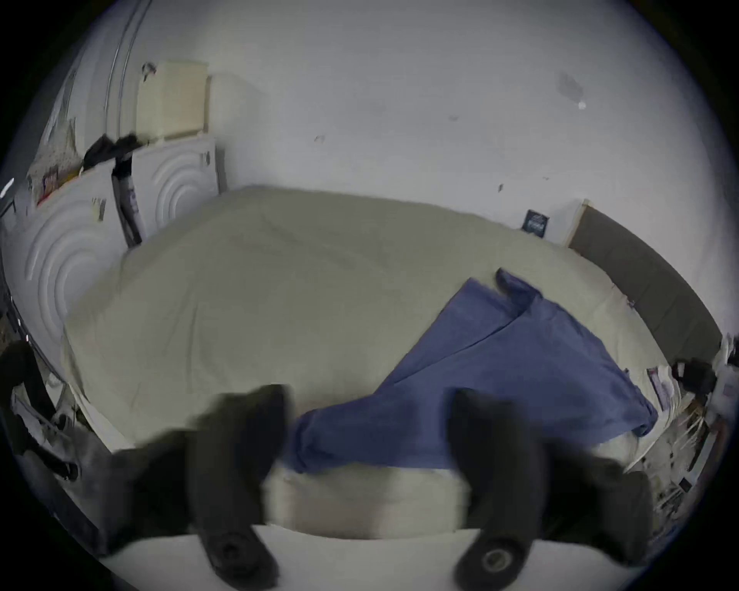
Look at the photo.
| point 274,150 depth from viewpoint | 37 in |
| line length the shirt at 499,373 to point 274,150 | 53 in |
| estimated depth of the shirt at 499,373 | 11 in |
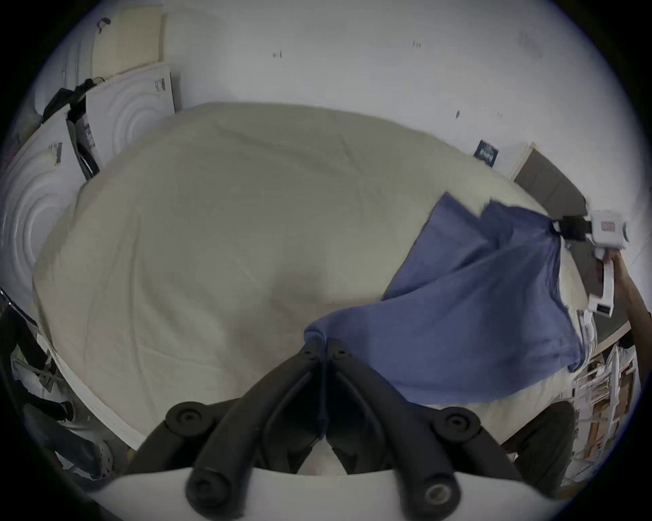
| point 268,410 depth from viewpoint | 2 in |
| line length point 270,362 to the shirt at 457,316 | 8 in |
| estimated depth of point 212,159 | 12 in |
